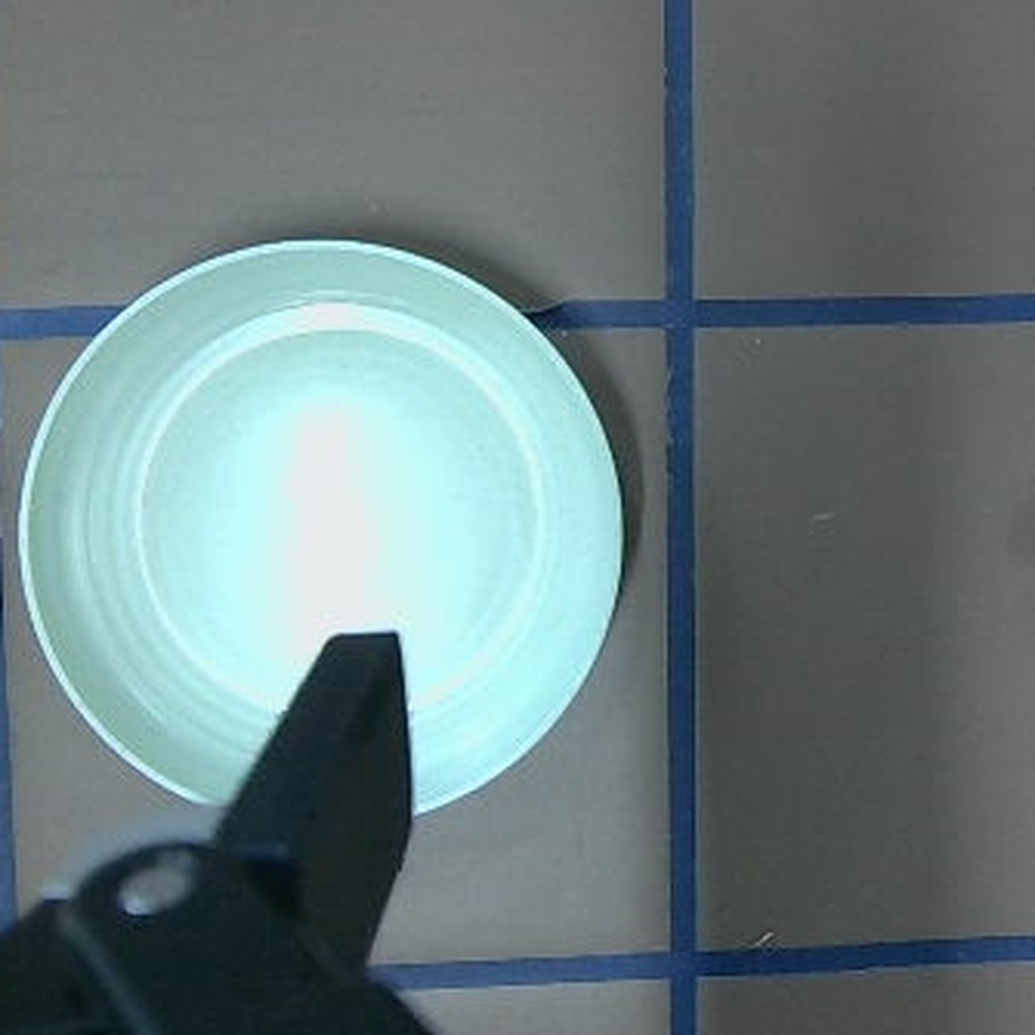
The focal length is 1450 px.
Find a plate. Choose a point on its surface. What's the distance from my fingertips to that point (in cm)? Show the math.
Where the fingertips would meet: at (839, 660), depth ≈ 15.9 cm
Plate: at (316, 440), depth ≈ 49.7 cm
Ahead = object depth - fingertip depth = 49.7 - 15.9 = 33.8 cm
Right of the fingertips ≈ -15.6 cm
Down from the fingertips ≈ 0.6 cm
Straight-line distance = sqrt(ahead^2 + right^2 + down^2) = sqrt(33.8^2 + (-15.6)^2 + 0.6^2) = 37.2 cm
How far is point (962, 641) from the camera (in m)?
0.52
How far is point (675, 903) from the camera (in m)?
0.52
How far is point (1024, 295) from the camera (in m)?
0.52
